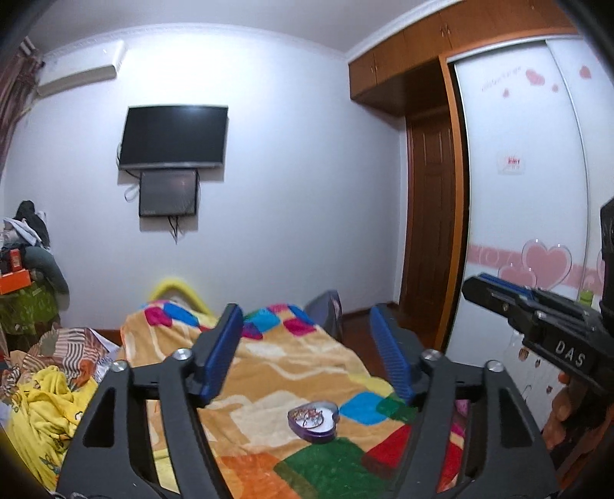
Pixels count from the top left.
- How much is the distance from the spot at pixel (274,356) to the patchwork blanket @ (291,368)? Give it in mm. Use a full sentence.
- The distance of the spot at pixel (274,356) from the patchwork blanket @ (291,368) is about 203 millimetres.
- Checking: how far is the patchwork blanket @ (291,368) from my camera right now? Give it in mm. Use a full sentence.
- From the lens, the patchwork blanket @ (291,368) is about 548 millimetres away.
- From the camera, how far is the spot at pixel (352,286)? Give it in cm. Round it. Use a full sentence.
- Relative to the camera, the spot at pixel (352,286) sits at a depth of 206 centimetres.
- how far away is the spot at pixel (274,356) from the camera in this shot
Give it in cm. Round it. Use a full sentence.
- From the lens, the spot at pixel (274,356) is about 73 centimetres away.
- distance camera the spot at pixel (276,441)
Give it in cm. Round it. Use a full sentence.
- The spot at pixel (276,441) has a depth from the camera of 31 centimetres.
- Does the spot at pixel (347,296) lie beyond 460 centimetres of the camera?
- no
